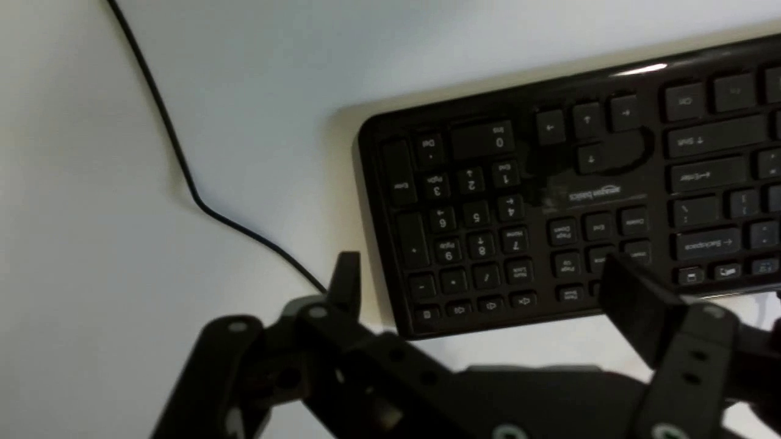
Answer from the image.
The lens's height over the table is 26.1 centimetres.
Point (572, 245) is 1.9 centimetres above the table.
